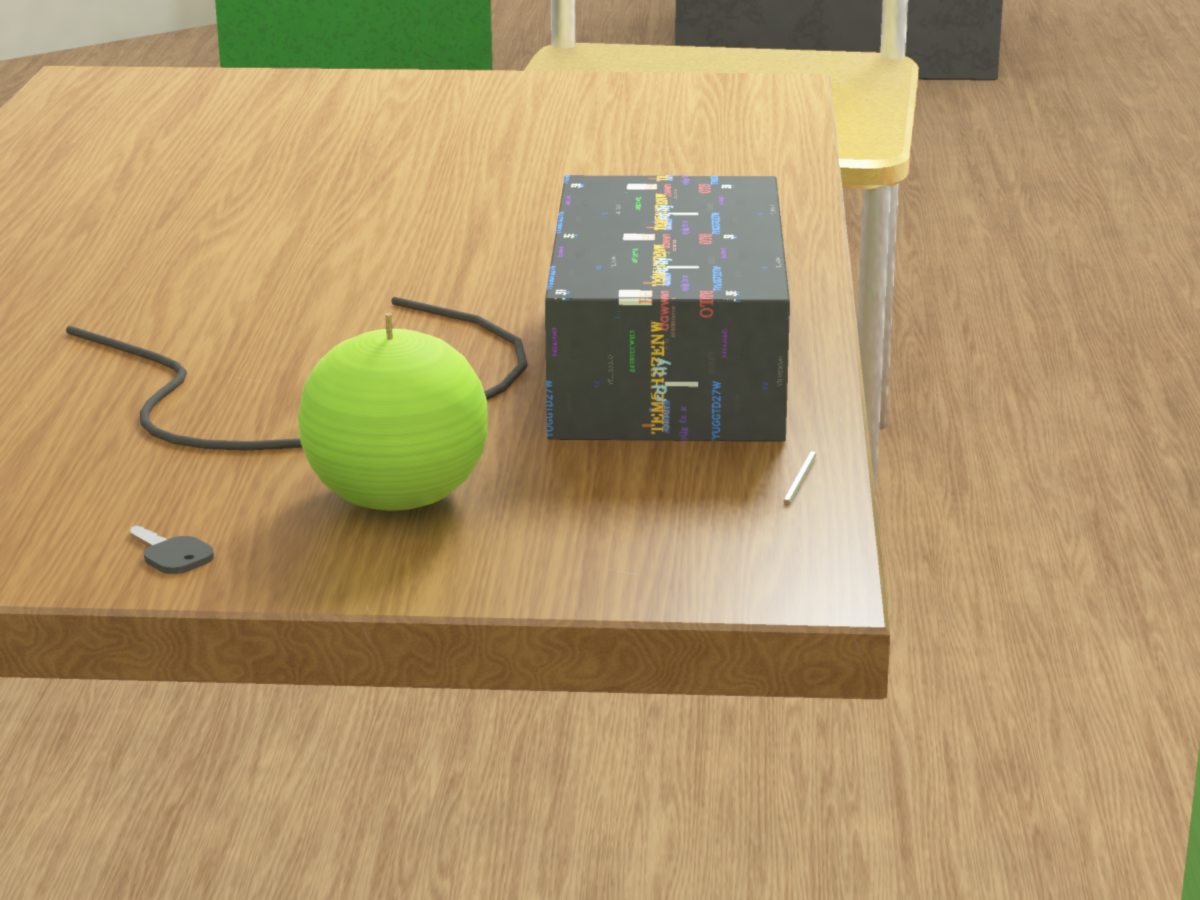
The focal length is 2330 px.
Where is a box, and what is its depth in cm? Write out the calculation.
Location: (667, 310)
Opposite edges: (545, 307), (789, 309)
Size in the image = sqrt((789 - 545)**2 + (309 - 307)**2) = 244 px
Real size ~ 10.0 cm
Depth = focal length * real size / size in the image = 2330 * 10.0 / 244 = 95.5 cm
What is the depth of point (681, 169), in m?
1.317
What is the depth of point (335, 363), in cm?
89.6
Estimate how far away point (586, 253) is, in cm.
100.4
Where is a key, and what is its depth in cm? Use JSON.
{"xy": [173, 551], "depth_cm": 88.4}
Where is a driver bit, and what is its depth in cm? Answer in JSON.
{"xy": [799, 478], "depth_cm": 94.0}
